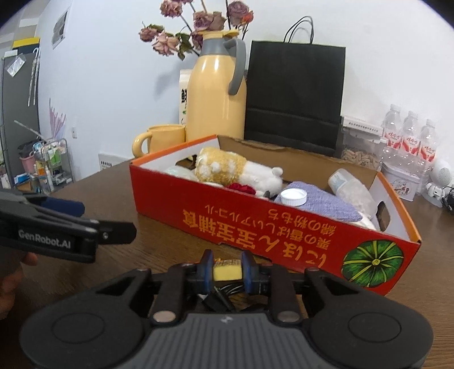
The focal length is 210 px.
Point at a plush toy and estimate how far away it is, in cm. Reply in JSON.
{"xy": [218, 165], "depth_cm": 26.7}
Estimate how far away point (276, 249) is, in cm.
19.2
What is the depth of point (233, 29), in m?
0.33
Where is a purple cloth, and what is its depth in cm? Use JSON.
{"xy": [320, 203], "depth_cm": 21.3}
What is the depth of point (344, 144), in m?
0.43
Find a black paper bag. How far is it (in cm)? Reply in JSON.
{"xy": [295, 82], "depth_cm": 43.7}
